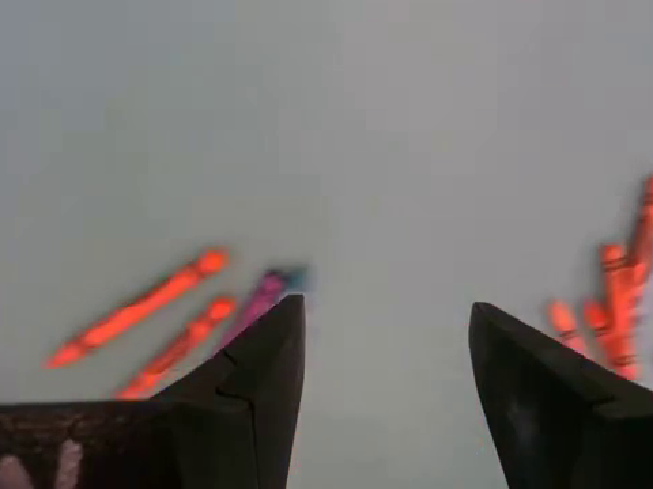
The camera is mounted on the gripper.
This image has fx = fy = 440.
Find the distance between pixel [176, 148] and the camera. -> 17.6 centimeters
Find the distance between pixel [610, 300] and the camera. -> 23.0 centimeters
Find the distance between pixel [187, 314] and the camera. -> 19.6 centimeters
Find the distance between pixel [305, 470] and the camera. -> 22.7 centimeters
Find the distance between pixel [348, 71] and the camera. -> 17.7 centimeters
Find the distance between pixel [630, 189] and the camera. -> 21.4 centimeters
